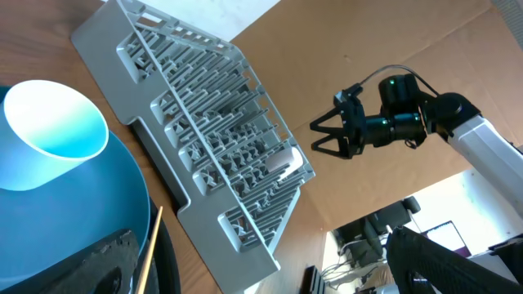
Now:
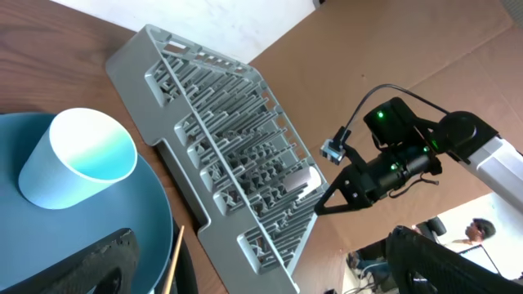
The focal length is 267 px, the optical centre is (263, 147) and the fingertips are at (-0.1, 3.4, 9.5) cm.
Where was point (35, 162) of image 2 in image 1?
out of view
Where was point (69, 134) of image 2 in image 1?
[29, 107]
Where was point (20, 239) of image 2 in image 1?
out of view
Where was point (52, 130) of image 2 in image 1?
[7, 103]
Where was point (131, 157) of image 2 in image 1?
[102, 133]
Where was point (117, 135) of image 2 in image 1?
[84, 111]
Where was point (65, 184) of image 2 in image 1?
[29, 163]
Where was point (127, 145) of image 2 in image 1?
[96, 121]
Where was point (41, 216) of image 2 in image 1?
[6, 199]
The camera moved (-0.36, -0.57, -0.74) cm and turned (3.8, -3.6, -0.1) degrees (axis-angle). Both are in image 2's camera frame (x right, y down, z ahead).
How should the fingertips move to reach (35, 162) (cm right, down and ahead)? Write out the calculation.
Match in image 1: out of view, so can't triangulate
Depth: about 22.2 cm
Right of the camera: about -19.3 cm
Down from the camera: about 1.3 cm
Offset = (right, down, depth) - fingertips = (-19.3, 1.3, 22.2) - (-0.1, 3.4, 9.5) = (-19.2, -2.1, 12.7) cm
Between the fingers? no
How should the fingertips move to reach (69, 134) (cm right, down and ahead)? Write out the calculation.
Match in image 1: (29, 107)
Lens distortion: small
With the camera's turn undone = (29, 107) rotated by (-3.8, 3.6, 0.1) degrees = (59, 126)
Disparity in x = 59 - 69 = -10 px
Pixels from centre = 59 - 263 = -204 px
Depth = (focal length * move right - pixels from centre * move ahead) / disparity = (267 * (-0.36) - (-204) * (-0.74)) / (-10) = (-96.12 - 150.96) / (-10) = -247.08 / (-10) = 24.7 cm
Right of the camera: about -18.2 cm
Down from the camera: about -1.2 cm
Offset = (right, down, depth) - fingertips = (-18.2, -1.2, 24.7) - (-0.1, 3.4, 9.5) = (-18.1, -4.6, 15.2) cm
Between the fingers? no
